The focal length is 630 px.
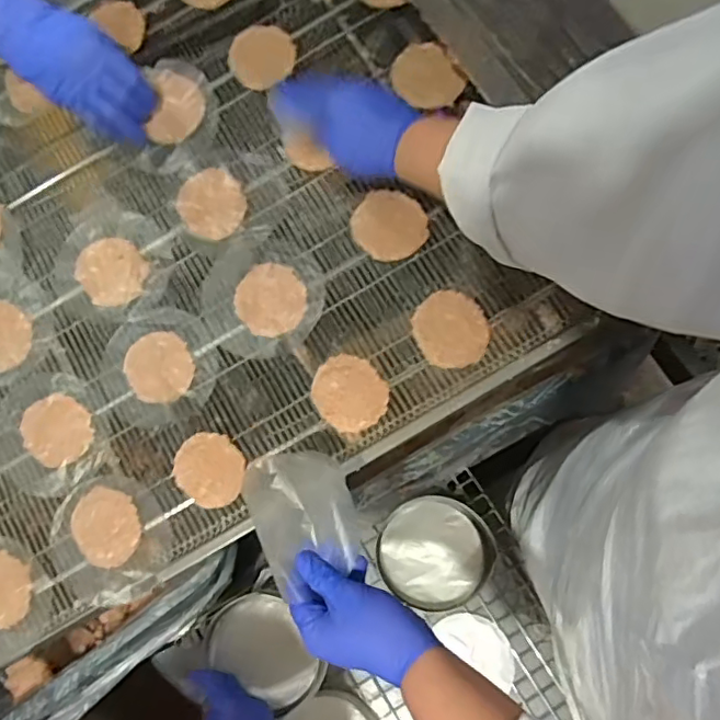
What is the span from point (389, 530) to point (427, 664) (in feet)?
1.284

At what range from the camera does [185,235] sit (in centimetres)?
66.6

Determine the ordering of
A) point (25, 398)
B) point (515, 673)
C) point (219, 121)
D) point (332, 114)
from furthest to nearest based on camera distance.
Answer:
point (515, 673) > point (219, 121) > point (25, 398) > point (332, 114)

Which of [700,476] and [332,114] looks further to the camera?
[332,114]

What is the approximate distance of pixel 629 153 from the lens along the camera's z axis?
1.285 ft

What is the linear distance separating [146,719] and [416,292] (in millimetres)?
963

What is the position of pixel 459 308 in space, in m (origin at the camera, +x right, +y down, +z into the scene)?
(0.094, -0.043, 0.619)

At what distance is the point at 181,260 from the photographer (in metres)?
0.659

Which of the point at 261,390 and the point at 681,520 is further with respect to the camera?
the point at 261,390

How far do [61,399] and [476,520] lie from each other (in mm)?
504

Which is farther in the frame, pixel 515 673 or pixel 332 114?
pixel 515 673

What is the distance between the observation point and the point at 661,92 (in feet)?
1.192

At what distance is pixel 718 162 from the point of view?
34.2 centimetres

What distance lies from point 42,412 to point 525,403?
1.778ft

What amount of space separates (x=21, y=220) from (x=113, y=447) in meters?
0.278

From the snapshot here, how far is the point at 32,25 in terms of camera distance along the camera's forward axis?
0.656 metres

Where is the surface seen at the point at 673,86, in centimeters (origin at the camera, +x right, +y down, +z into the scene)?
(16.1, -13.7, 35.6)

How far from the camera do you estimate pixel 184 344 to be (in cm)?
63.5

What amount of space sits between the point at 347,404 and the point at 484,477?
2.883 ft

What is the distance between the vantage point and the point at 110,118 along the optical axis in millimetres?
660

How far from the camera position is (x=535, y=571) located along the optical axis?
74.4 cm

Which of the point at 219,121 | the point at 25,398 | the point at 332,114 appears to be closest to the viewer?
the point at 332,114

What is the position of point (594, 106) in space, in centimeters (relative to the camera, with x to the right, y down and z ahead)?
(13.6, -14.3, 40.0)
